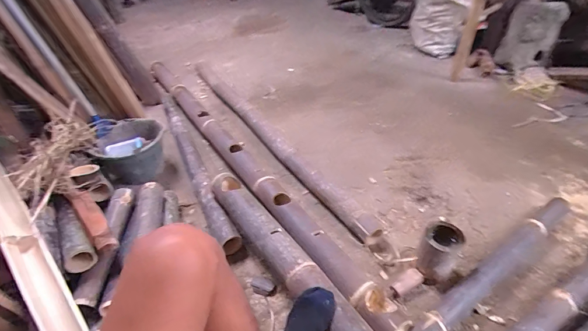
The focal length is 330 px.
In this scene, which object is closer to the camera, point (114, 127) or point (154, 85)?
point (114, 127)

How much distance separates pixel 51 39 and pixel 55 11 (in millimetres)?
164

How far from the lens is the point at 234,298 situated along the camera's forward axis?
0.504 meters

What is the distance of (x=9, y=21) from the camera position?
1.265 m

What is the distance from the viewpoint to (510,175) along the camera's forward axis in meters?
1.188

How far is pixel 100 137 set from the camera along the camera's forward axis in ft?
4.164

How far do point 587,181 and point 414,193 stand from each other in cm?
57.8

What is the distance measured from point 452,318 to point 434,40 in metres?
1.648

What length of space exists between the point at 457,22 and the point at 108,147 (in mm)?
1817

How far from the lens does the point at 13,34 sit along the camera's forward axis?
129.5 cm

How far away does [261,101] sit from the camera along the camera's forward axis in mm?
1740

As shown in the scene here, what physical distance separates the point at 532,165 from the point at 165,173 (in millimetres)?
1372

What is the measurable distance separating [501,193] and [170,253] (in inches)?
40.76

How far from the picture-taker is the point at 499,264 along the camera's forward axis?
0.849m

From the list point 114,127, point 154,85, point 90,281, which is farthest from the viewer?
point 154,85

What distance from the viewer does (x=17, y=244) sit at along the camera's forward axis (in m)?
0.784

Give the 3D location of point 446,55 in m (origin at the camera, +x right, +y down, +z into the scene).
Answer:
(0.883, -0.640, 1.935)

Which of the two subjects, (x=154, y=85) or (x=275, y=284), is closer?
(x=275, y=284)

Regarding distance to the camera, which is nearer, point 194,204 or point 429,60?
point 194,204

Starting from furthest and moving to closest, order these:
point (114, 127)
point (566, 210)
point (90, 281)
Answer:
point (114, 127), point (566, 210), point (90, 281)

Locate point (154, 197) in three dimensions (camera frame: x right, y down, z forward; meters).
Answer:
(-0.427, 0.099, 1.025)

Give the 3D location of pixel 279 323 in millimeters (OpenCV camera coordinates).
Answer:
(-35, 386, 814)

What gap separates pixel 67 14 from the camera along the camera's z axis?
144.5 cm
